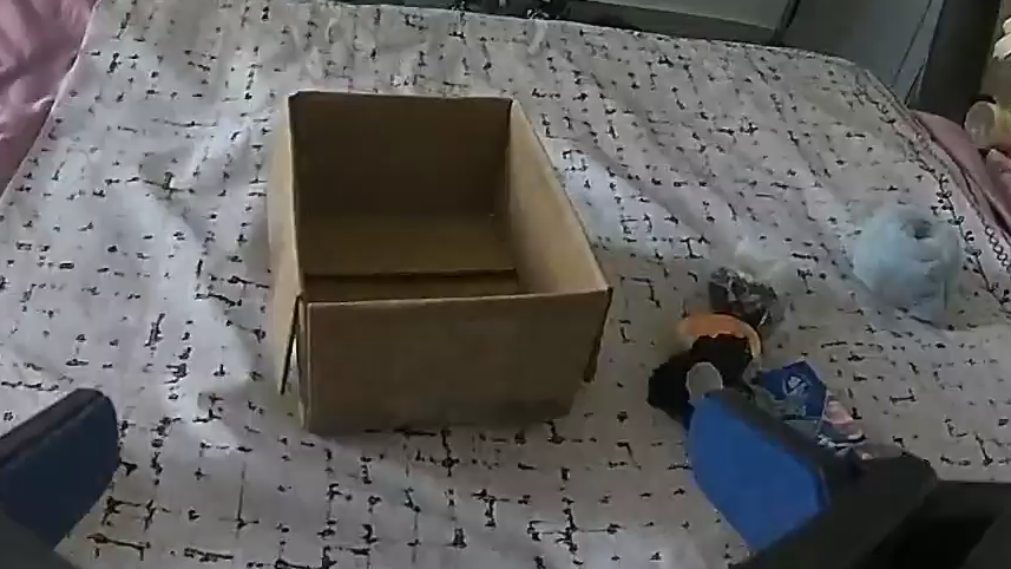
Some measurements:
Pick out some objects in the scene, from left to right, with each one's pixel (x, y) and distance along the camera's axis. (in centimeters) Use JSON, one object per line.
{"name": "cardboard box", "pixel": [433, 265], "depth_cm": 59.4}
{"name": "light blue cloth", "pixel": [908, 257], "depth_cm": 62.1}

